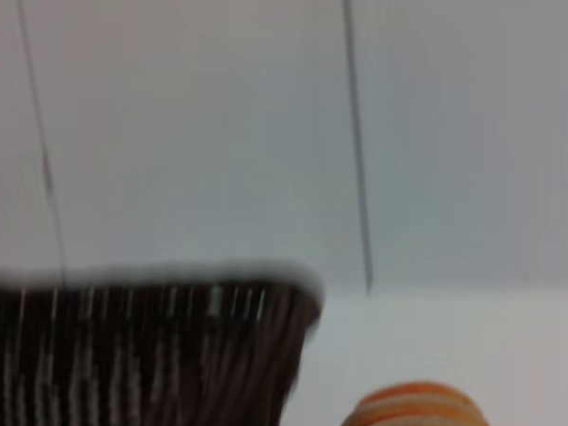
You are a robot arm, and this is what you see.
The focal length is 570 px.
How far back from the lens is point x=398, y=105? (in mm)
Depth: 366mm.

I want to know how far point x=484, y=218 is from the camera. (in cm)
The camera is 36.8cm from point x=484, y=218.

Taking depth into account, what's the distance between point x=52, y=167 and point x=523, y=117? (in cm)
My estimate is 35.5cm.

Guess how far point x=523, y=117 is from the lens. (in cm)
34.4cm, roughly.

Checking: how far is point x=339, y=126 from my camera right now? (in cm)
Maybe 38.4cm.

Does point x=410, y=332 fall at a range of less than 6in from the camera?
No

